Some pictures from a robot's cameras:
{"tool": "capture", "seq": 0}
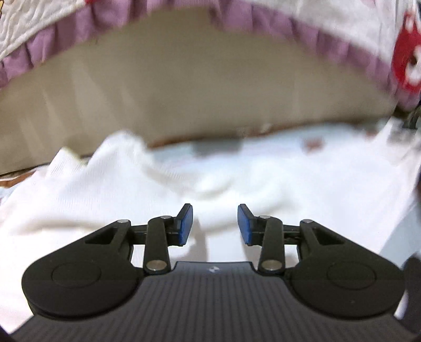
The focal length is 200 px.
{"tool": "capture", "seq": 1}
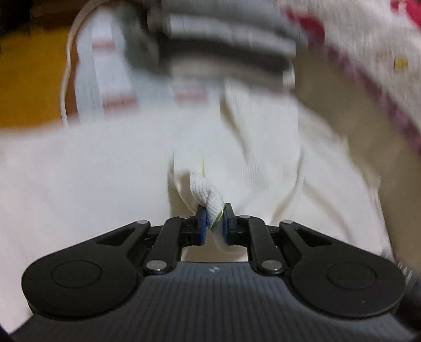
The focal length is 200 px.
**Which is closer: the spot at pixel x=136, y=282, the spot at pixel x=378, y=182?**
spot at pixel x=136, y=282

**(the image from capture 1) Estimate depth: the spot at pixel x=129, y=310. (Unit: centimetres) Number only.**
4.1

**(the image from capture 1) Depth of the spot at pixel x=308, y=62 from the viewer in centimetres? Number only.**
47.1

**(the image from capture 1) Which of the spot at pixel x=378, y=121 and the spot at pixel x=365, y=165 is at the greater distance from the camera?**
spot at pixel x=365, y=165

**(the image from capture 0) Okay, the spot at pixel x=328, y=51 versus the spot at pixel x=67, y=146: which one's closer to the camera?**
spot at pixel x=328, y=51

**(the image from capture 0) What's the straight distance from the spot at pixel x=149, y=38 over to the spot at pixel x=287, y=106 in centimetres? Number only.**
20.9

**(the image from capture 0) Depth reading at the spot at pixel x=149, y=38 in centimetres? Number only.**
17.9

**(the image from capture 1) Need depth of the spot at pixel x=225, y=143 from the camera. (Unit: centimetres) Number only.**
31.2

